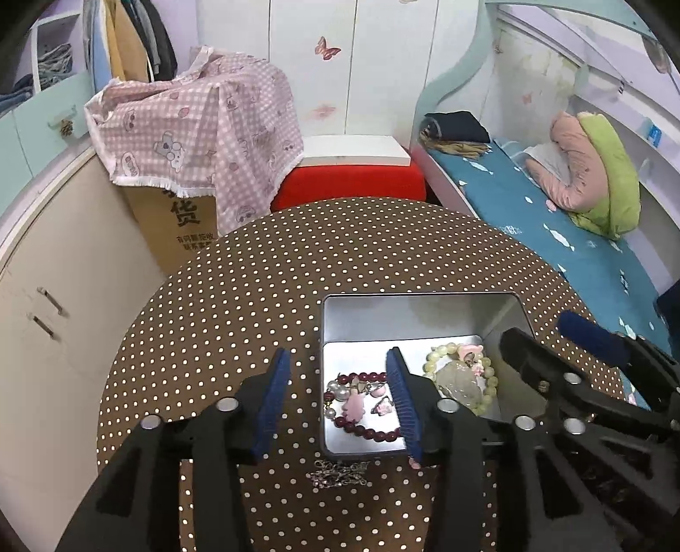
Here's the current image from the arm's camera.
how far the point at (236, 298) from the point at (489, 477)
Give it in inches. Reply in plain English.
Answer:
From the point at (236, 298) to the point at (489, 477) it is 10.9 in.
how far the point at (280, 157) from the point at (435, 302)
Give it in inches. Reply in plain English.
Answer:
From the point at (280, 157) to the point at (435, 302) it is 42.4 in.
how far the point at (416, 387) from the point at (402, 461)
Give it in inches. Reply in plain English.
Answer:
From the point at (416, 387) to the point at (402, 461) it is 4.7 in.
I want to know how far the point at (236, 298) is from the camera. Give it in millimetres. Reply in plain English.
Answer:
In this image, the depth of the point at (236, 298) is roughly 246 mm.
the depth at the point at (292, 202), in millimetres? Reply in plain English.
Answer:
The distance between the lens and the point at (292, 202) is 1206 mm.
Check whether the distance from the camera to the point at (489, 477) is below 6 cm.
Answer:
no
